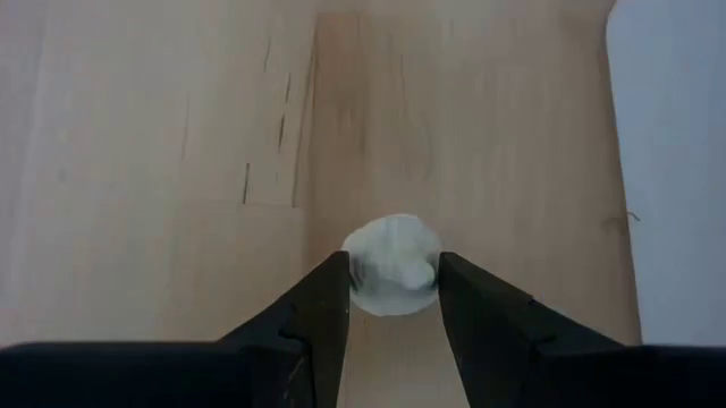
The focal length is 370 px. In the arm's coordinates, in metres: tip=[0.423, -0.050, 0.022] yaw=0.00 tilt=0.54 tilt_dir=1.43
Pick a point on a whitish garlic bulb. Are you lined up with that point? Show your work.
Whitish garlic bulb: at (391, 263)
Where the gripper would land: (399, 271)
Offset right in the picture ≈ -0.002 m
Offset up in the picture ≈ 0.003 m
Picture right, in the arm's axes = (cos(yaw), sin(yaw)) = (cos(0.00), sin(0.00)) = (1.000, 0.000)
Picture up, in the arm's axes = (-sin(yaw), cos(yaw)) = (0.000, 1.000)
Move = offset right × picture right + offset up × picture up = -0.002 × (1.000, 0.000) + 0.003 × (0.000, 1.000) = (-0.002, 0.003) m
Goal = tip + move = (0.423, -0.050) + (-0.002, 0.003) = (0.421, -0.047) m
Length of the move = √((-0.002)² + 0.003²) = 0.004 m
Lined up (within 0.02 m)? 0.004 < 0.02, so yes
